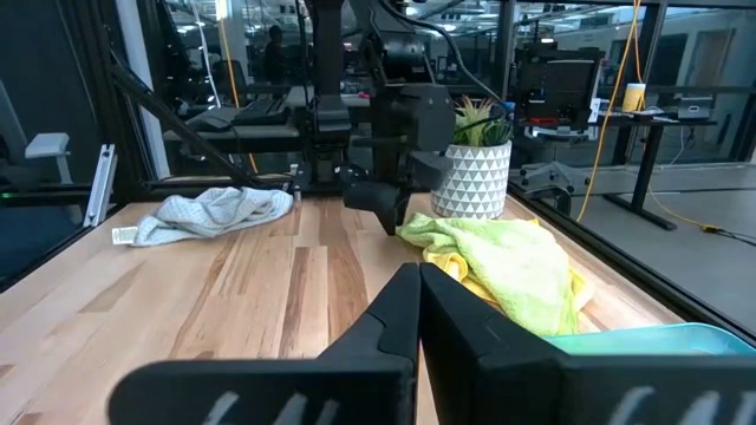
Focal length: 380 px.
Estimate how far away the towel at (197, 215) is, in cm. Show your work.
Physical size ≈ 23.0 cm
Edge pixels: (139, 227), (292, 197)
Size in pixels = √((292 - 139)² + (227 - 197)²) = 156 px
Distance from the camera = focal length · physical size / size in pixels = 380 · 23.0 / 156 = 56.0 cm
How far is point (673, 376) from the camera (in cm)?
3.5
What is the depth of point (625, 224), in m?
3.07
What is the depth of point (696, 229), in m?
2.98
